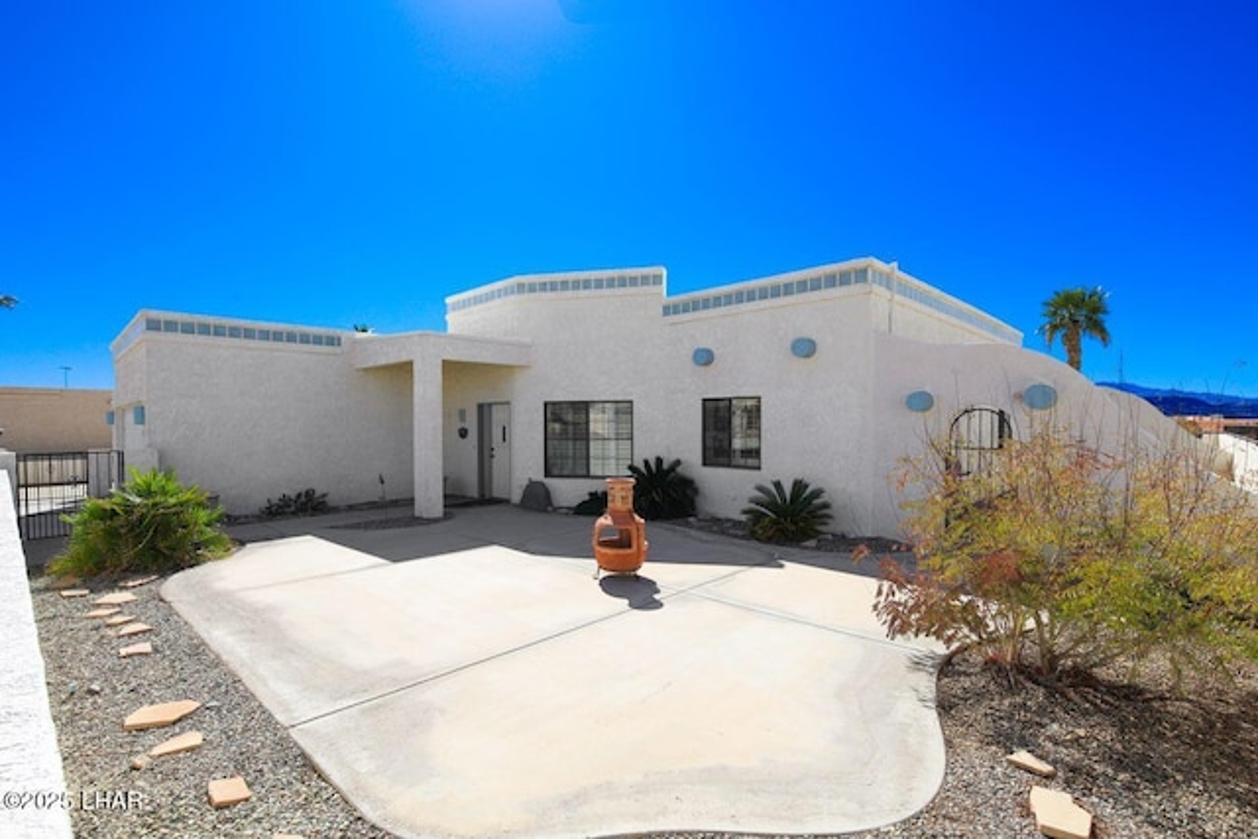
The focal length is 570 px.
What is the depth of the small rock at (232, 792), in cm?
292.6
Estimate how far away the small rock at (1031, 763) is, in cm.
323.6
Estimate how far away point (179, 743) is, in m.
3.371
